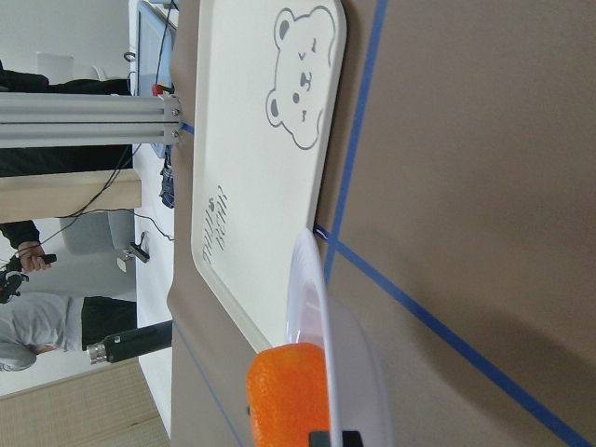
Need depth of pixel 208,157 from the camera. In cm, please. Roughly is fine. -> around 61 centimetres
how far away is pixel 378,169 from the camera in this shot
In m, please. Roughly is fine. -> around 0.32 metres
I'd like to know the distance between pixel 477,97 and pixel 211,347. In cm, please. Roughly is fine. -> around 62 centimetres
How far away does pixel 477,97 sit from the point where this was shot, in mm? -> around 247 millimetres
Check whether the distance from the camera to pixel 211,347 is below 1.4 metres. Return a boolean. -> true
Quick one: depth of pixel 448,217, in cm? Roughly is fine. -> around 27 centimetres
